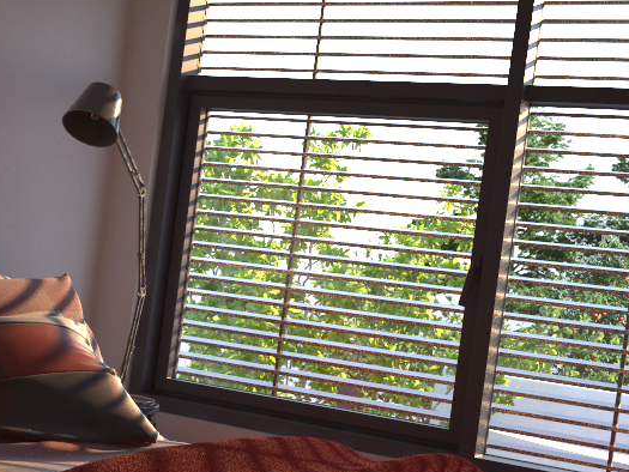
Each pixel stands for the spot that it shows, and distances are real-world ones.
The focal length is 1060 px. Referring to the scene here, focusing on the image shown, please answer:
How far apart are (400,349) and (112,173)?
1.48 metres

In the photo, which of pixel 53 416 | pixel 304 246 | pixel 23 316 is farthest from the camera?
pixel 304 246

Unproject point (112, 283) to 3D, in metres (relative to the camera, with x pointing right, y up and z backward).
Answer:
(-0.87, -0.20, -4.55)

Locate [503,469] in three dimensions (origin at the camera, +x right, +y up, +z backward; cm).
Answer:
(69, -84, -383)

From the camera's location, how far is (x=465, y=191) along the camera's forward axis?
4.12m

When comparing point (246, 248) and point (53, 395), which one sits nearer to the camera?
point (53, 395)

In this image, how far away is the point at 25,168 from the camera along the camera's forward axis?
4080 millimetres

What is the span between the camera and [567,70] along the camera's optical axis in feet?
13.2

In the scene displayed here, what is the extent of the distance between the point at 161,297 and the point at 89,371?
5.81 ft

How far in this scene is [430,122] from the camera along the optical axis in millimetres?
4211

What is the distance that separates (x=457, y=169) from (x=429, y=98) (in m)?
0.30

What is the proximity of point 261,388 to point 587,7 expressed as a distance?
1.96 m

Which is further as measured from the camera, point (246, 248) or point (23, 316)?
point (246, 248)

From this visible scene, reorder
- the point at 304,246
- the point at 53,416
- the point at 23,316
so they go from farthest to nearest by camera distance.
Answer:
the point at 304,246, the point at 23,316, the point at 53,416

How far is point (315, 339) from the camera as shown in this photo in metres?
4.32

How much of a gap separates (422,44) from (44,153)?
61.1 inches

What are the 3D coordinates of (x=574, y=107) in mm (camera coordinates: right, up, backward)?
(957, 472, -3989)

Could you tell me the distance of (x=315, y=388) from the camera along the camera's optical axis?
4295 mm

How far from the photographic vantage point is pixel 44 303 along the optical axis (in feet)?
10.8

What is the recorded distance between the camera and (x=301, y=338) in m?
4.34

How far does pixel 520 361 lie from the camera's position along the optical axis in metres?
3.97

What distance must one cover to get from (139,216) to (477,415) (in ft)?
4.87

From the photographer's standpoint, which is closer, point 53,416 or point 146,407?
point 53,416
